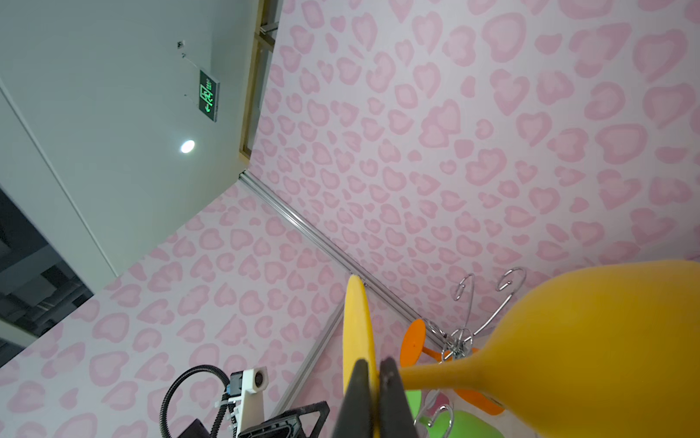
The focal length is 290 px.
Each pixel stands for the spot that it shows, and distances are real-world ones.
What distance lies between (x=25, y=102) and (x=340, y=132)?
165.9 centimetres

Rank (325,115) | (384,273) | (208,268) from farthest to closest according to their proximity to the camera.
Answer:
(384,273)
(208,268)
(325,115)

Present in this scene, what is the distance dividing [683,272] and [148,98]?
2.45m

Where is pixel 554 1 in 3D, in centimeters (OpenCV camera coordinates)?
(31.3, -31.1, 41.2)

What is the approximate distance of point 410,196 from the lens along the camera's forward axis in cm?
77.7

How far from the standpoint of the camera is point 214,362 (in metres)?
0.82

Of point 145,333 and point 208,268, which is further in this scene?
point 208,268

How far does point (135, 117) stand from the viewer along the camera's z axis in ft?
6.49

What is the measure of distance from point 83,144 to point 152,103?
17.40 inches

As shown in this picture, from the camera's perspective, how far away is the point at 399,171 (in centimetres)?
75.3

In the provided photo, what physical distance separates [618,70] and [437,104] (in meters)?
0.29

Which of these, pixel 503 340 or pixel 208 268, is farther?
pixel 208 268

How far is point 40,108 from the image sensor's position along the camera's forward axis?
1.53 meters

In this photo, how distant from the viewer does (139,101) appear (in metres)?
1.92

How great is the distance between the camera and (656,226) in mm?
503

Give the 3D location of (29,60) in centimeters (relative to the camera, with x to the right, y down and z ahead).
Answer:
(-140.0, -65.8, 137.5)

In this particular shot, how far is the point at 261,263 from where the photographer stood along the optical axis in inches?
38.55

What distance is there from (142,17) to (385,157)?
5.635 feet

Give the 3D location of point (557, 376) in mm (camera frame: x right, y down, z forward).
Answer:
(77, 54, 104)

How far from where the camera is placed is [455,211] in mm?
728

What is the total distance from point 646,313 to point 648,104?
520mm

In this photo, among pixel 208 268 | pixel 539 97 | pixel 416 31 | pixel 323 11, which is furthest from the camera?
pixel 208 268

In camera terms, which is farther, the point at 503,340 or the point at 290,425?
the point at 290,425
